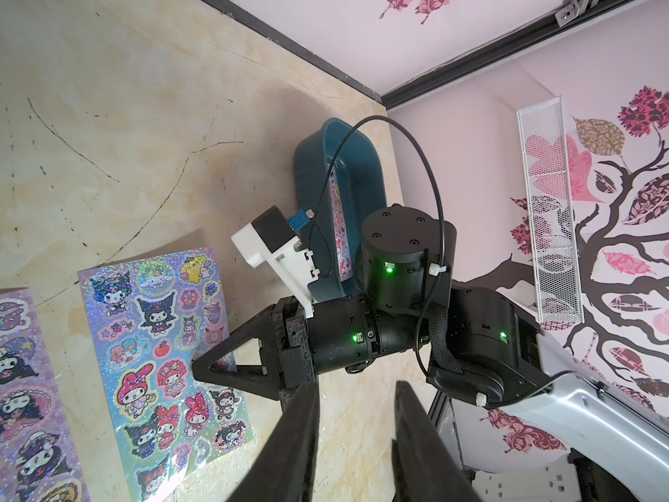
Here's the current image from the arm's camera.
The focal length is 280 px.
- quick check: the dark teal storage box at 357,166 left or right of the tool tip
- right
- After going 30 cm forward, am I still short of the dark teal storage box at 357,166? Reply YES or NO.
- YES
